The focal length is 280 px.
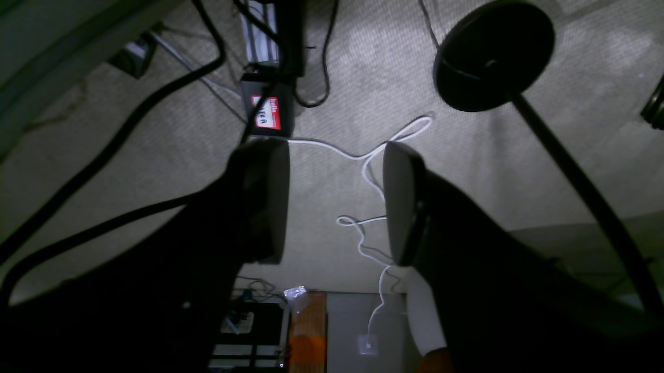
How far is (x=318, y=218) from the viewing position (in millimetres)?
1015

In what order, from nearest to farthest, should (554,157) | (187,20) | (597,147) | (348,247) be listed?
(554,157) < (187,20) < (597,147) < (348,247)

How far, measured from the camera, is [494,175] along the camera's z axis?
834 mm

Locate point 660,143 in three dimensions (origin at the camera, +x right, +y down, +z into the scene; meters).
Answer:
(0.866, -0.114, 0.733)

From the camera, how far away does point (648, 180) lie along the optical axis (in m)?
0.839

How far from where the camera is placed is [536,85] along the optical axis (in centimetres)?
61.7

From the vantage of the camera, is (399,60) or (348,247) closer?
(399,60)

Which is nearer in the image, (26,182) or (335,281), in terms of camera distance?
(26,182)

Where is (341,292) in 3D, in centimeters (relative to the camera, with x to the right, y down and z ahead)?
(4.5, 57.3, 153.4)

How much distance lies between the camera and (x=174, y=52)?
1.904 feet

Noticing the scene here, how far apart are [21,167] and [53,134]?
234mm

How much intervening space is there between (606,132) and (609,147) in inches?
2.68

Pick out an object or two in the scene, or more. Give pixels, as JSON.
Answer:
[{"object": "white cable", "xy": [363, 156]}]

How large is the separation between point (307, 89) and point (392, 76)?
0.188m

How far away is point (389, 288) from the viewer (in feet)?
4.783

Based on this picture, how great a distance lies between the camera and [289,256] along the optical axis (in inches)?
48.34

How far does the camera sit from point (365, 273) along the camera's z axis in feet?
4.409

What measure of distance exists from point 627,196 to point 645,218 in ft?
0.665
